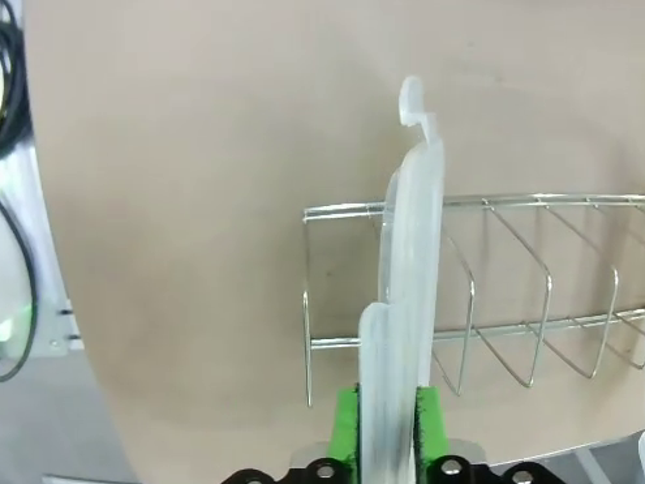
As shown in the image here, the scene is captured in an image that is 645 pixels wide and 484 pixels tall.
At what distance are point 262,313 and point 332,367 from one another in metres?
0.06

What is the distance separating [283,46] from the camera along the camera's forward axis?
10.00 inches

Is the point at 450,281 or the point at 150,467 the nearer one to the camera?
the point at 450,281

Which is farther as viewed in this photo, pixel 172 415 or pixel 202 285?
pixel 172 415

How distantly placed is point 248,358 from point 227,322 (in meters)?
0.03

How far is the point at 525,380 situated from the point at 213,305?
232mm

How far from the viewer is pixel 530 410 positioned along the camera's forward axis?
327mm

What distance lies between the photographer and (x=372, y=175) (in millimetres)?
276

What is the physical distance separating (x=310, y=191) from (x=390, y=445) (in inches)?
7.08

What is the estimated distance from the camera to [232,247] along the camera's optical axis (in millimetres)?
289

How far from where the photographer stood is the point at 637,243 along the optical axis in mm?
288

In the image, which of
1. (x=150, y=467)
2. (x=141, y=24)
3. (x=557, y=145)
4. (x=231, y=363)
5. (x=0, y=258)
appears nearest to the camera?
(x=141, y=24)

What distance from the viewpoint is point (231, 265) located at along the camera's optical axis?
0.959 feet

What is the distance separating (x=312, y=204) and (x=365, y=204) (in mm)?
32

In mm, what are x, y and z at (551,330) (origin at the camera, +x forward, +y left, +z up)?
(307, -165, -63)

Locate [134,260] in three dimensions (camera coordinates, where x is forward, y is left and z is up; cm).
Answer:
(29.1, 12.3, -1.1)

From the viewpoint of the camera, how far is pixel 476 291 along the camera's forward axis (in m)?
0.30

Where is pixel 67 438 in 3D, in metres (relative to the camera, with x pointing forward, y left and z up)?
(1.405, 0.924, -0.677)

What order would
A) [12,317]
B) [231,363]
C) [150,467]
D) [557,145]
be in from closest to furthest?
[557,145] < [231,363] < [150,467] < [12,317]

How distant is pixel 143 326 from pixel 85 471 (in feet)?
5.19

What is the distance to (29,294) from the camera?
418 millimetres

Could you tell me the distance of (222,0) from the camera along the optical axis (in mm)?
245

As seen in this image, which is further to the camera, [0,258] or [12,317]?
[12,317]
